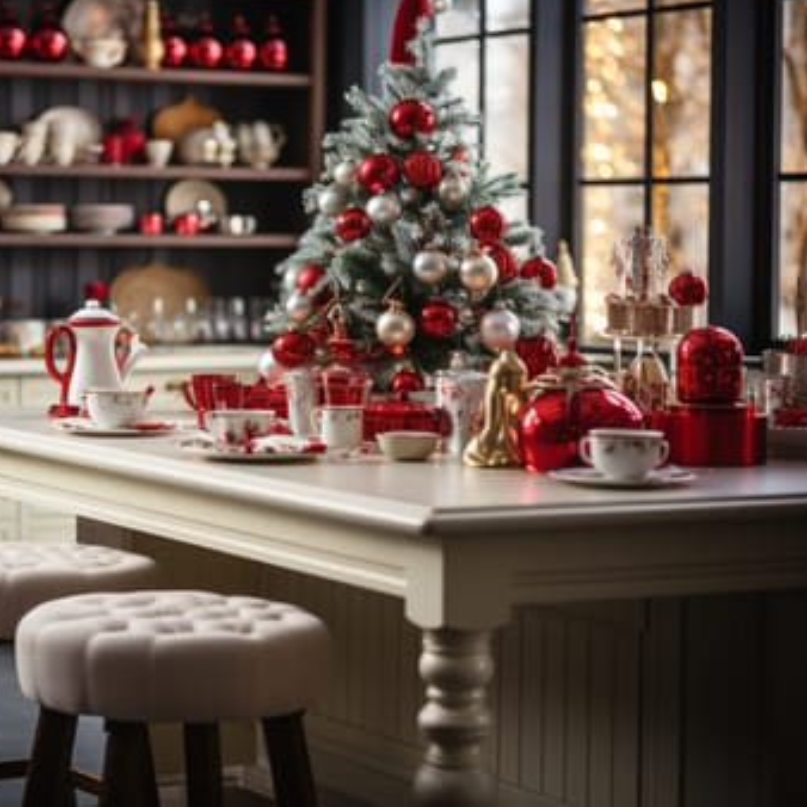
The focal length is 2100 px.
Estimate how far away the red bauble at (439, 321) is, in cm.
381.1
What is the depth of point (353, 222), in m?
3.980
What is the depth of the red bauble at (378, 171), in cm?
409.0
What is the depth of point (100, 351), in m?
3.994
